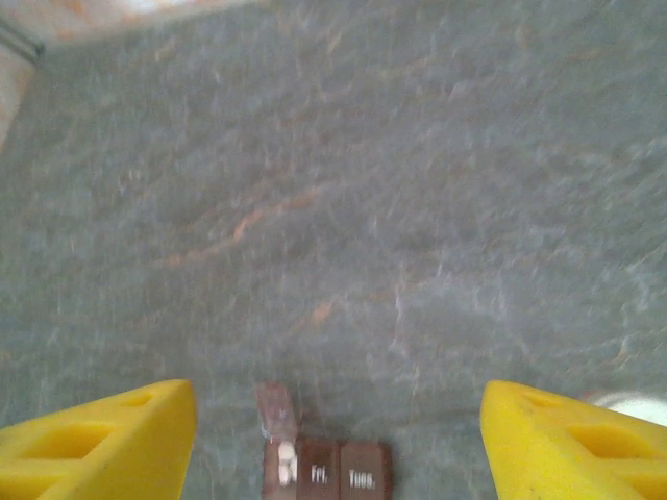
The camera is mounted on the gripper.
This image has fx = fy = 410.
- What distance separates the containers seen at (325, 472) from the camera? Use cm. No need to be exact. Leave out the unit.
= 25
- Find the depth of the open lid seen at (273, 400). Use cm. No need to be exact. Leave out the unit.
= 27
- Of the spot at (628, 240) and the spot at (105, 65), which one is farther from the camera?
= spot at (105, 65)
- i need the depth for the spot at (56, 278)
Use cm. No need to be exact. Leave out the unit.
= 45
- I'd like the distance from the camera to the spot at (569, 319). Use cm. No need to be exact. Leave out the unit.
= 25
